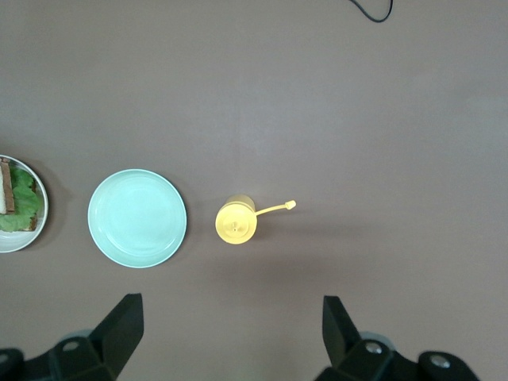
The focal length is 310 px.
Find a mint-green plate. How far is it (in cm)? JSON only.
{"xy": [136, 209], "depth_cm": 62.3}
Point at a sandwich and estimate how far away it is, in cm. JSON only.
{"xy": [20, 202], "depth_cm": 60.8}
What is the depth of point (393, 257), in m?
0.63
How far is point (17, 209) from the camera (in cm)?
60.9
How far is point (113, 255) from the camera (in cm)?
61.9
